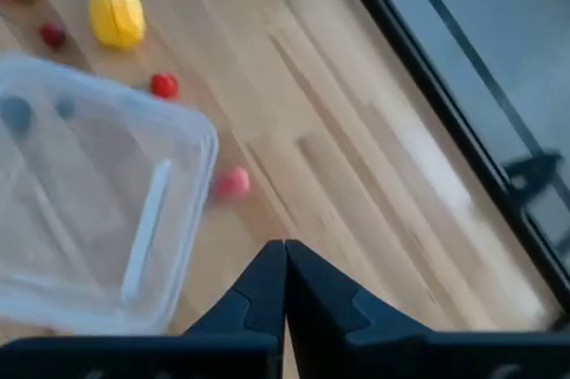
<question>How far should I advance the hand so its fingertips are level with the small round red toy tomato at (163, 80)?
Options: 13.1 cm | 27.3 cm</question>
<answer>27.3 cm</answer>
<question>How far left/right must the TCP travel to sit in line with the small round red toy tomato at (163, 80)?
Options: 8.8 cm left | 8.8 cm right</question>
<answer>8.8 cm left</answer>
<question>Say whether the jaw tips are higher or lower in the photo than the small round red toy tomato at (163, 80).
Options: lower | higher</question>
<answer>lower</answer>
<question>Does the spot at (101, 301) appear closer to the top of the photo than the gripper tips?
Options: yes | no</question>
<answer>no</answer>
